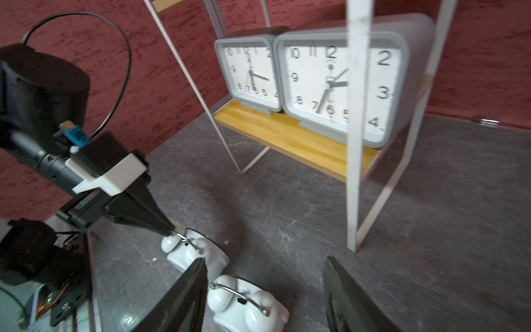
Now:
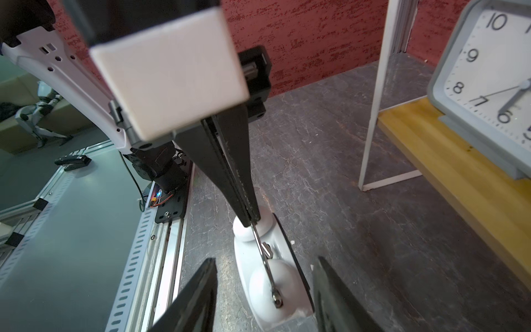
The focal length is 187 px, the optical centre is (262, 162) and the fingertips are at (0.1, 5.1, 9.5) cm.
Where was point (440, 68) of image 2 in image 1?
[227, 79]
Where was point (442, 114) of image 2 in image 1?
[240, 101]
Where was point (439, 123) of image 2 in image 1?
[244, 107]
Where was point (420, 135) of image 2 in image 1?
[242, 118]
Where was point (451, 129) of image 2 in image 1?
[247, 107]
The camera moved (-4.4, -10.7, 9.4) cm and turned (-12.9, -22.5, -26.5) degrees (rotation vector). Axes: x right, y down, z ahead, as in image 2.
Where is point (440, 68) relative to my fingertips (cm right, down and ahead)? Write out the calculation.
Match in image 1: (227, 79)
Lens distortion: small, but non-square pixels can throw off triangulation
Estimated depth ≈ 20.4 cm
Right of the camera ≈ 19.6 cm
Down from the camera ≈ -9.6 cm
Offset = (right, down, depth) − fingertips = (19.6, -9.6, 20.4) − (0.1, 5.1, 9.5) = (19.5, -14.7, 10.9) cm
Between the fingers? no
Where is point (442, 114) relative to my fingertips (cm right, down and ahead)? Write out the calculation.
Match in image 1: (240, 101)
Lens distortion: small, but non-square pixels can throw off triangulation
Estimated depth ≈ 21.5 cm
Right of the camera ≈ 20.9 cm
Down from the camera ≈ -5.2 cm
Offset = (right, down, depth) − fingertips = (20.9, -5.2, 21.5) − (0.1, 5.1, 9.5) = (20.8, -10.3, 12.0) cm
Between the fingers? no
